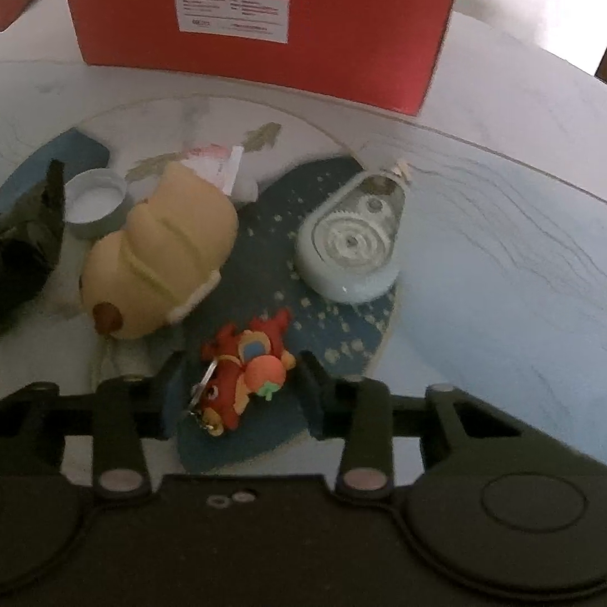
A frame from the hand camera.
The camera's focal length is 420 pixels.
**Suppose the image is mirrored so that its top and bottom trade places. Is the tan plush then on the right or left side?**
left

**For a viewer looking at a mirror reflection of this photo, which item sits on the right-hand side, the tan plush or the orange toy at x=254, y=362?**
the tan plush

